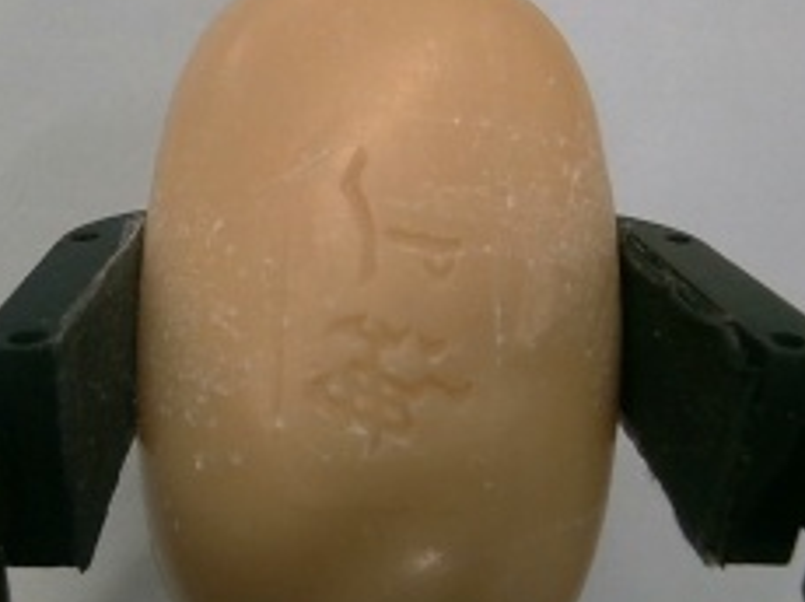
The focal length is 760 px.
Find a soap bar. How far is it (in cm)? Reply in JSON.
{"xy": [379, 281], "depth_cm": 7.6}
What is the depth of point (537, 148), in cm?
8.1
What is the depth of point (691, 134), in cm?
15.2
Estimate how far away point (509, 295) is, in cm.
7.8
